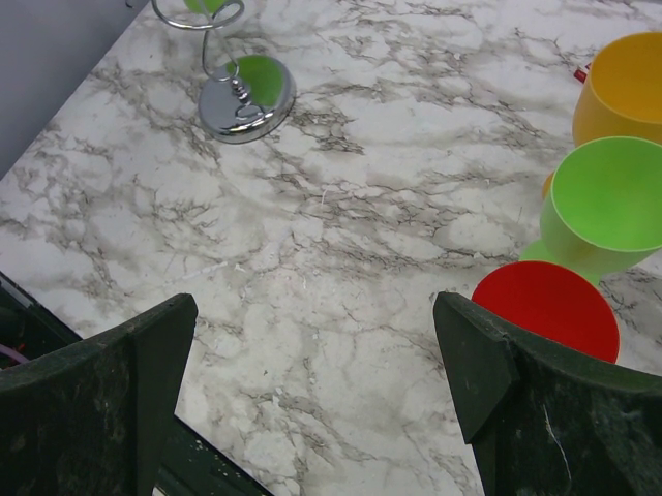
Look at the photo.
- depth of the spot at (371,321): 431 millimetres
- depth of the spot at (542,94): 481 millimetres
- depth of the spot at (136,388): 102 millimetres
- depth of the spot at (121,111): 652 millimetres
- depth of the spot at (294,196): 512 millimetres
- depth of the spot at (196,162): 572 millimetres
